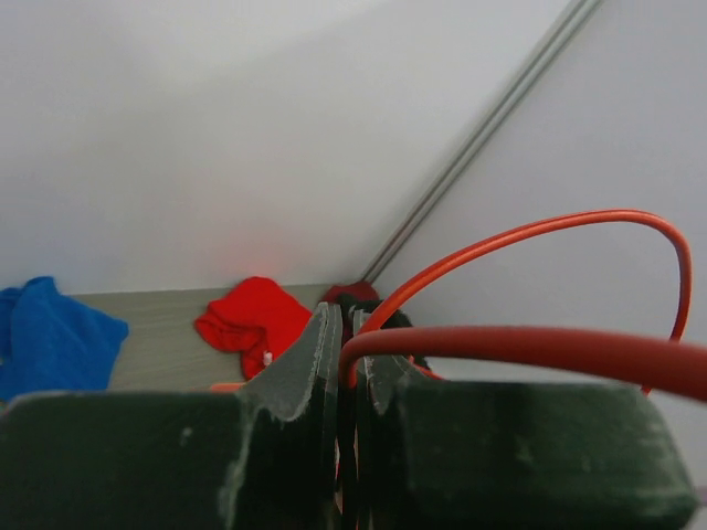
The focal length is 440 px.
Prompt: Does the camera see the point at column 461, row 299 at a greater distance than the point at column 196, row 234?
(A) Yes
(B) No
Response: A

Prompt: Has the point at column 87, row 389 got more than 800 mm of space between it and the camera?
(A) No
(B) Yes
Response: A

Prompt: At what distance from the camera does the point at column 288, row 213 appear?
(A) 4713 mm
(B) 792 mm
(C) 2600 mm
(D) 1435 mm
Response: B

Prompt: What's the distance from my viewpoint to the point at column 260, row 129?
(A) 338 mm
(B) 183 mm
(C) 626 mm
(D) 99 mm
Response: C

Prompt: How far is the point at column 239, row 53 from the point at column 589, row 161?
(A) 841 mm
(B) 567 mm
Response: B

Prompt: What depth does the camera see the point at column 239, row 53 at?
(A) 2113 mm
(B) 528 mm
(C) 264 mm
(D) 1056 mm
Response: B

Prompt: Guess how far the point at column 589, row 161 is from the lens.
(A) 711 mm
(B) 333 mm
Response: A

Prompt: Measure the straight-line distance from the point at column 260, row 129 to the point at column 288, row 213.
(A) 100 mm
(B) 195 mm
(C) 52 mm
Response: B

